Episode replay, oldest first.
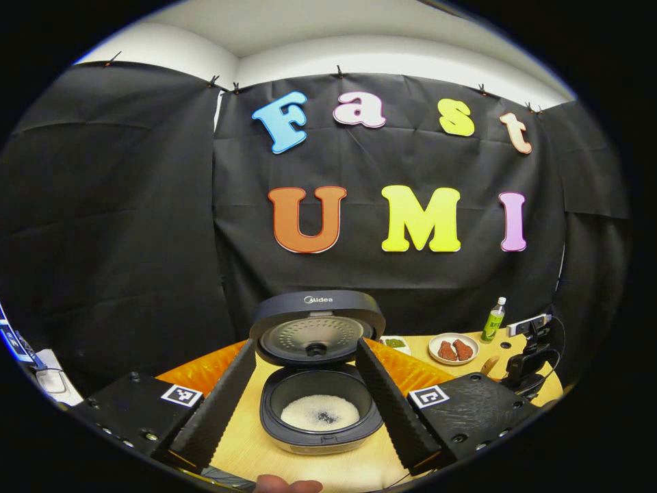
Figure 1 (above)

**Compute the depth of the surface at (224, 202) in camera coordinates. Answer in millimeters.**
It's about 838 mm away.

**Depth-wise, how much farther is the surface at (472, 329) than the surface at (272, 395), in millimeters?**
439 mm more distance.

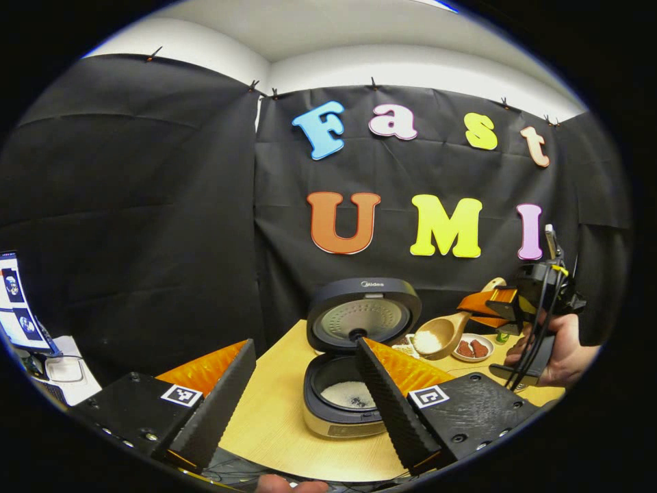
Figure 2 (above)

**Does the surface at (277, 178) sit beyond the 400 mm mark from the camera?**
yes

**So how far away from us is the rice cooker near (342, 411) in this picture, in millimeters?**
I'd say 272 mm.

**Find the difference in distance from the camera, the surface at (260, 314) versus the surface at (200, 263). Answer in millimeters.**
Depth difference is 277 mm.

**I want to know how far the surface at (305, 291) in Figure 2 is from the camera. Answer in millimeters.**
I'd estimate 953 mm.

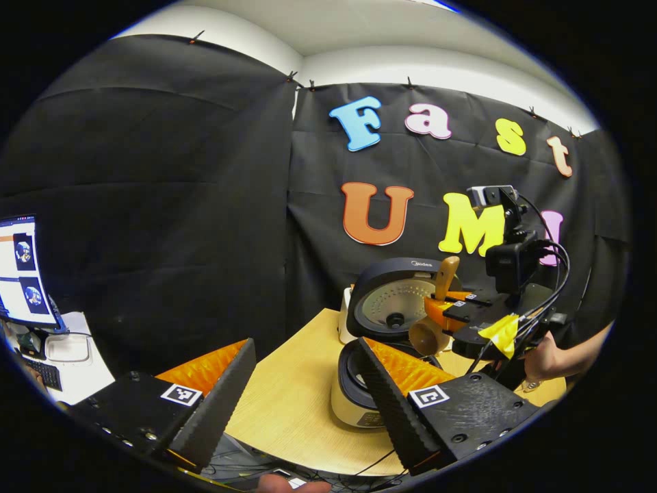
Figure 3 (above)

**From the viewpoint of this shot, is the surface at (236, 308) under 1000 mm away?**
yes

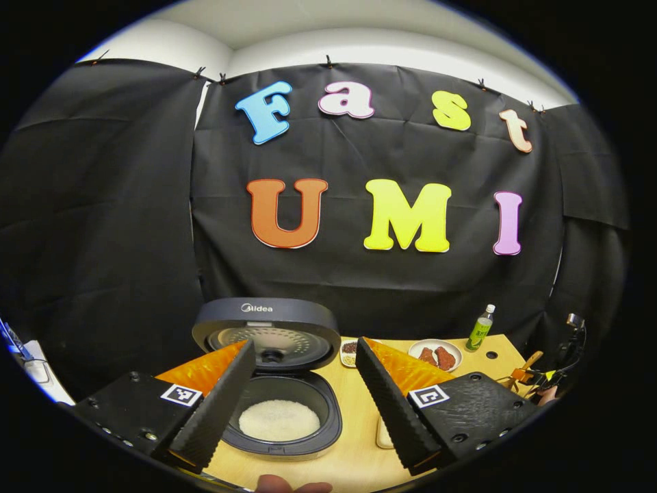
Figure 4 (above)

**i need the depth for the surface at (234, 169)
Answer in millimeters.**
777 mm.

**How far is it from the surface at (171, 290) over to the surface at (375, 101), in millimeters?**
About 1173 mm.

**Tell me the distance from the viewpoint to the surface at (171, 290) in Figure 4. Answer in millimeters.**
About 684 mm.

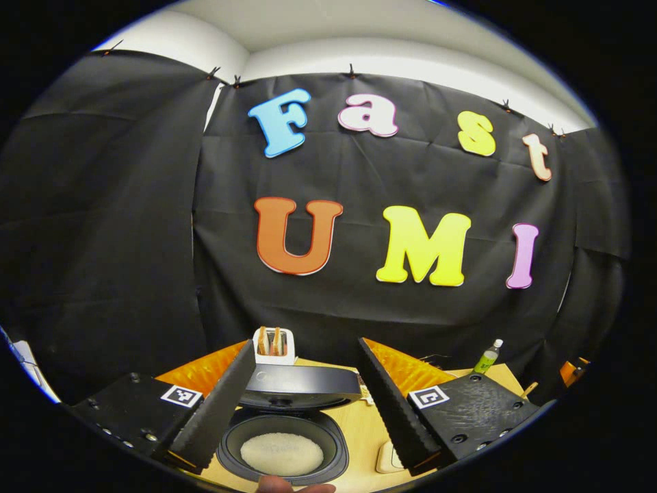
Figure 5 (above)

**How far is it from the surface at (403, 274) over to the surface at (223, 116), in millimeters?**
roughly 1031 mm

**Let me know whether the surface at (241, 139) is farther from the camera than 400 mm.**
yes

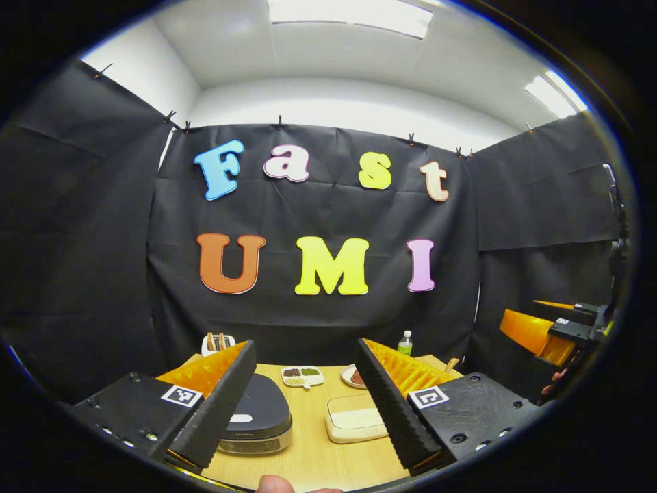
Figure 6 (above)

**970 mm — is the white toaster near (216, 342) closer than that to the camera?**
yes

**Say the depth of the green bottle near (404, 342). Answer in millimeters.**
The green bottle near (404, 342) sits about 667 mm away.

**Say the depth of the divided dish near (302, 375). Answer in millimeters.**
Around 627 mm.

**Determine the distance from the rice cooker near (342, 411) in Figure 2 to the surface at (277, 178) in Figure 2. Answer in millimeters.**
Just about 987 mm.

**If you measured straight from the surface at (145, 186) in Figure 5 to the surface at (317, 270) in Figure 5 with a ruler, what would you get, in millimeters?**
I'd say 679 mm.

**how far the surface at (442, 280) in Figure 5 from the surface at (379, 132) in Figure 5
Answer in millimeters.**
About 623 mm, straight-line.

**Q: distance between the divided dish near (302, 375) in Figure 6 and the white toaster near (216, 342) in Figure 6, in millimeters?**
About 319 mm, straight-line.

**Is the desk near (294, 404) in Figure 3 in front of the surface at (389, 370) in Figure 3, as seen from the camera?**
no

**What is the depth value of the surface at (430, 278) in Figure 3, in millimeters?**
It's roughly 327 mm from the lens.

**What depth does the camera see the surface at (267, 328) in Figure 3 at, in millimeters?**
It's about 961 mm away.

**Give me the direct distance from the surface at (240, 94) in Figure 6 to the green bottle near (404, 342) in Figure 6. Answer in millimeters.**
Looks like 1805 mm.

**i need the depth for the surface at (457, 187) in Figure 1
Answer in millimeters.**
I'd estimate 749 mm.

